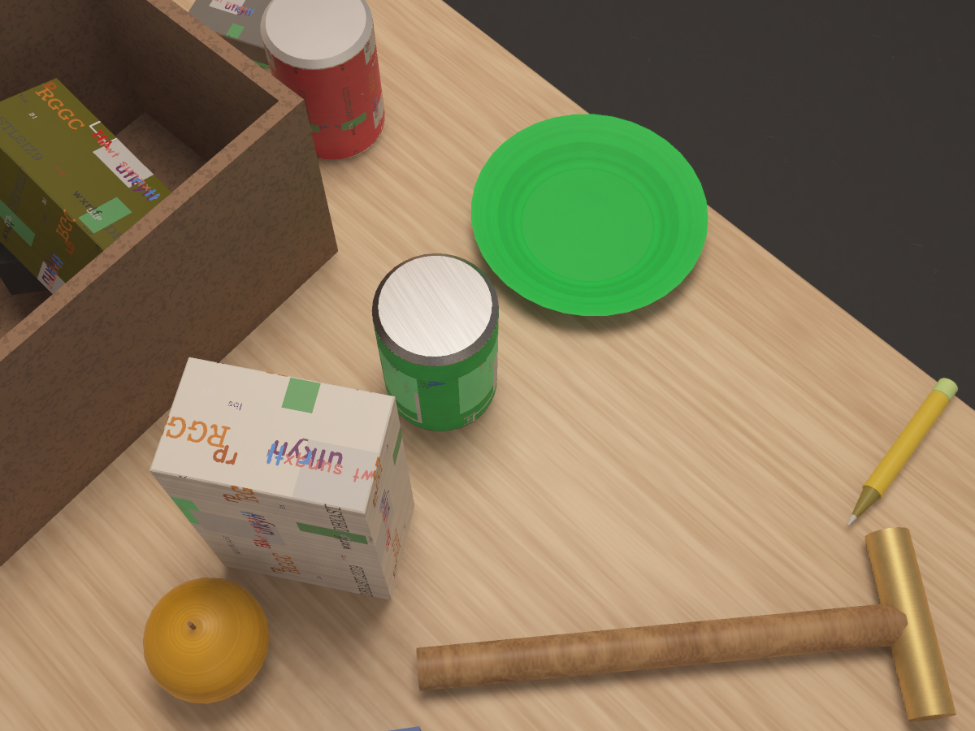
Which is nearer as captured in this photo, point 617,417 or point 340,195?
point 617,417

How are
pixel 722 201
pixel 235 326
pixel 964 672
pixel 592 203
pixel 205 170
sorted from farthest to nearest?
pixel 722 201, pixel 592 203, pixel 235 326, pixel 964 672, pixel 205 170

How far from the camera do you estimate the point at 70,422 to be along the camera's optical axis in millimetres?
675

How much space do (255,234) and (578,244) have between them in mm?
230

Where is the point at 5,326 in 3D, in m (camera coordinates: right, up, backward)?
(-0.327, 0.026, -0.782)

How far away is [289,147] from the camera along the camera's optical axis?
0.676 meters

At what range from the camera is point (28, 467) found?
670 mm

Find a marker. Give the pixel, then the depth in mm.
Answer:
[904, 446], 736 mm

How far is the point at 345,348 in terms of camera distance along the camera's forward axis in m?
0.779

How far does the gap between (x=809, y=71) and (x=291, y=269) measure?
1395 mm

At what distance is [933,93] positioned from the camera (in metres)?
1.901

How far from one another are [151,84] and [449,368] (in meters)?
0.318

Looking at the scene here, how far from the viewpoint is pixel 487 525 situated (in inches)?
28.64

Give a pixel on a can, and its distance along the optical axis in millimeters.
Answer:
[438,339], 659 millimeters

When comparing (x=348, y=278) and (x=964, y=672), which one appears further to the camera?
(x=348, y=278)

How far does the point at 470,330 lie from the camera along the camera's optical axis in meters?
0.662

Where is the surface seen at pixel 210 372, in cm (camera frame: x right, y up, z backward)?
(-13.8, -0.3, -57.5)

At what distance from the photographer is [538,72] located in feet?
6.291

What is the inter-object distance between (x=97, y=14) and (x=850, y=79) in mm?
1460
